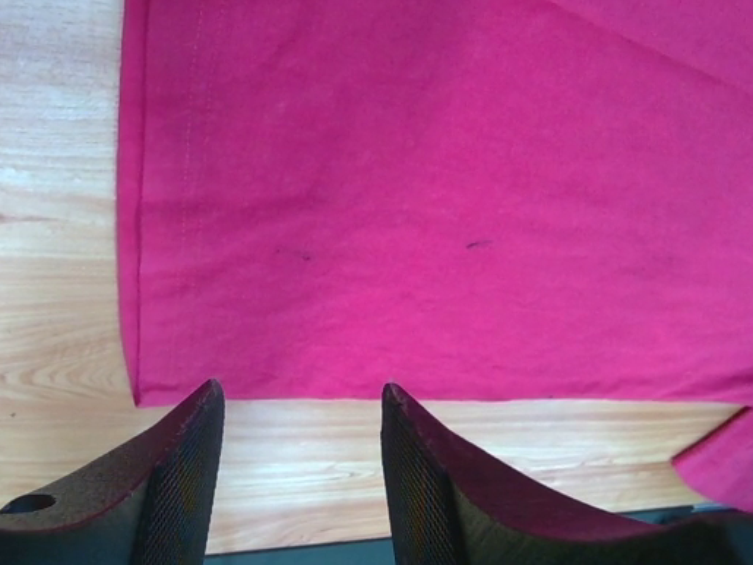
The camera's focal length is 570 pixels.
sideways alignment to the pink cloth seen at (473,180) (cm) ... right by 7.0
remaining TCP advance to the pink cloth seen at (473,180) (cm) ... 11.5
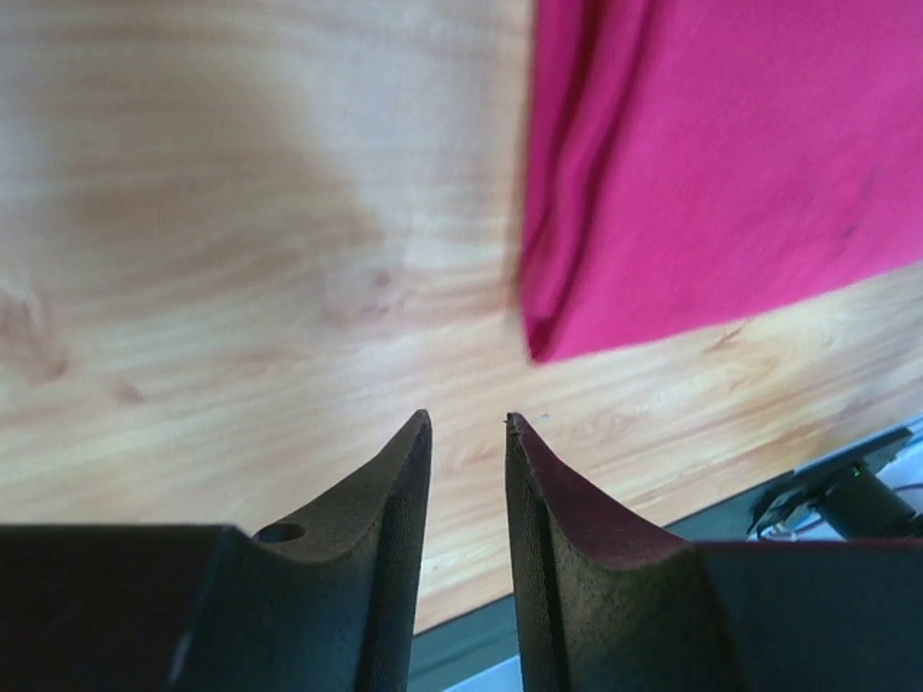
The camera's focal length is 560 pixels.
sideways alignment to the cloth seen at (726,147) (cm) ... right by 7.9
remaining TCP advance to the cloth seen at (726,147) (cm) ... 7.9
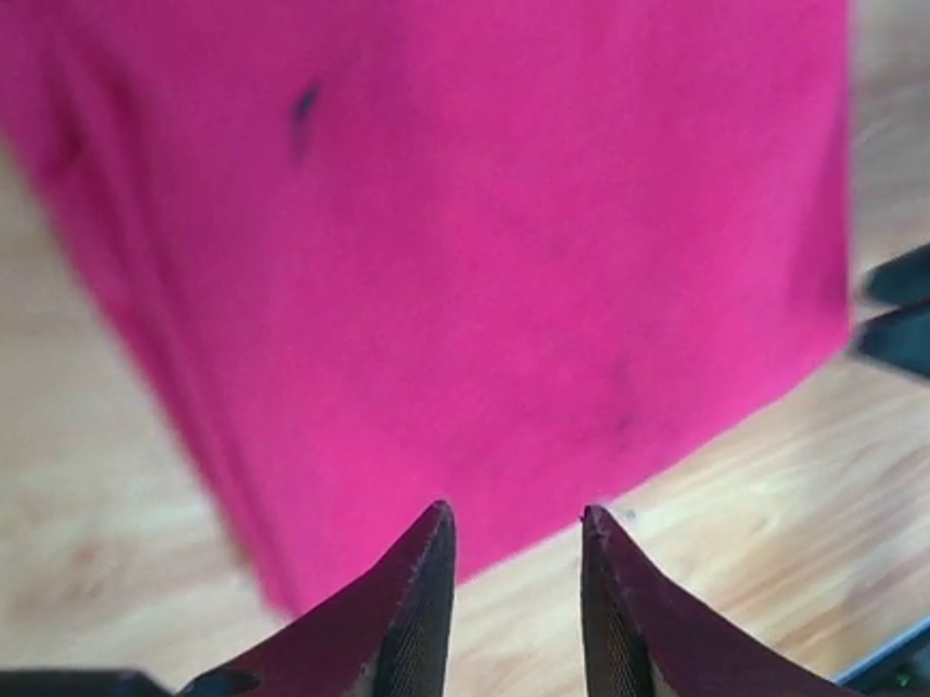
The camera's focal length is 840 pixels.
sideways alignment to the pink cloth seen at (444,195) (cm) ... left by 1.9
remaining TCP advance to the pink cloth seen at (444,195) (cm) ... 10.1
